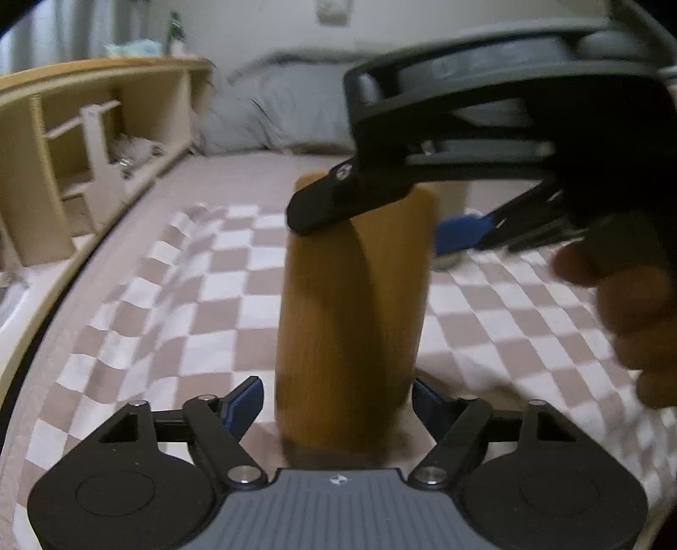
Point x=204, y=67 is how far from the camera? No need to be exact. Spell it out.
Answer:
thirty-three inches
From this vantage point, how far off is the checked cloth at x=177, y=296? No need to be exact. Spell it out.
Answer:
ten inches
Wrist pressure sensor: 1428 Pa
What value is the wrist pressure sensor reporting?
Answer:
The wrist pressure sensor reads 1428 Pa.
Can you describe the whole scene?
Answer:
A smooth brown wooden object stands upright between the blue-tipped fingers of a black gripper, over a brown and white checked cloth. Another black mechanical device reaches in from the right, where a person's fingers are also visible. In the background are a light wooden shelf unit on the left and grey pillows or cushions near a pale wall.
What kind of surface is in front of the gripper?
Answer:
A brown and white checked cloth
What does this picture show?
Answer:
A close-up view past a black gripper shows a tall, rounded brown wooden object above a checked cloth, with another black gripper-like device and a person's fingers at the right.
